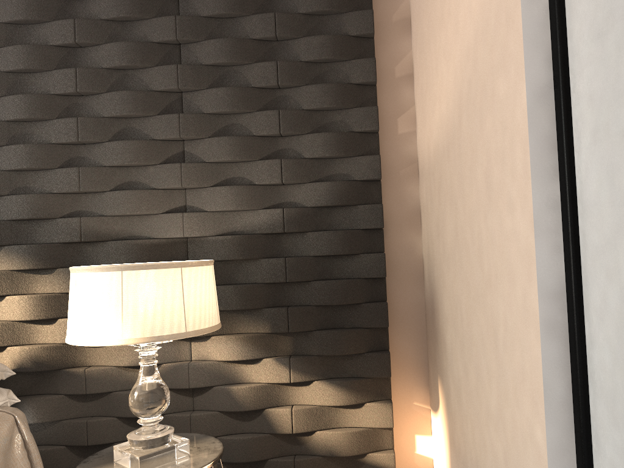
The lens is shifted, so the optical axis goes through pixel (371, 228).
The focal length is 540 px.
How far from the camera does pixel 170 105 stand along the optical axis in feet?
7.17

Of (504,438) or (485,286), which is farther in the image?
(485,286)

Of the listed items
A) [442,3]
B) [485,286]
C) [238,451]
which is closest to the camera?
[485,286]

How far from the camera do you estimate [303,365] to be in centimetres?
214

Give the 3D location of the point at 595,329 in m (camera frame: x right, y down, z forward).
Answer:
(0.30, 0.13, 0.71)

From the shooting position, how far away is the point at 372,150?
221cm

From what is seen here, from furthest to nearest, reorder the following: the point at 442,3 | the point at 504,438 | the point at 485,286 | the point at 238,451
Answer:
the point at 238,451 > the point at 442,3 > the point at 485,286 > the point at 504,438

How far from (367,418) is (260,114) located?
130 cm

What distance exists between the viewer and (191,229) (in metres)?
2.14

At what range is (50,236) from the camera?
214 centimetres

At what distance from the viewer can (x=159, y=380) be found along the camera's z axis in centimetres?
173

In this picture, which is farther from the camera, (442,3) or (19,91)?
(19,91)

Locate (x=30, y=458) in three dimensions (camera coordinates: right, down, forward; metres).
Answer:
(-1.26, 0.85, 1.97)

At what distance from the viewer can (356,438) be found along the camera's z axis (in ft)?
6.99

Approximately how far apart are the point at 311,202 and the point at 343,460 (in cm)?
105

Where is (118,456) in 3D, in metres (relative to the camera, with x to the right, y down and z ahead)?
(-0.80, 0.72, 1.70)

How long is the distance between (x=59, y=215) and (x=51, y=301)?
1.13ft

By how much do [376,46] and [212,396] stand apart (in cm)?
159

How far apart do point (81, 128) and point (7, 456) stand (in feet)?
4.05

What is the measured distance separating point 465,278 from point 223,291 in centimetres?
116

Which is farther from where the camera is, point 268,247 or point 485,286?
point 268,247

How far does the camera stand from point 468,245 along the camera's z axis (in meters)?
1.26

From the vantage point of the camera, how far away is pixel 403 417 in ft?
7.30
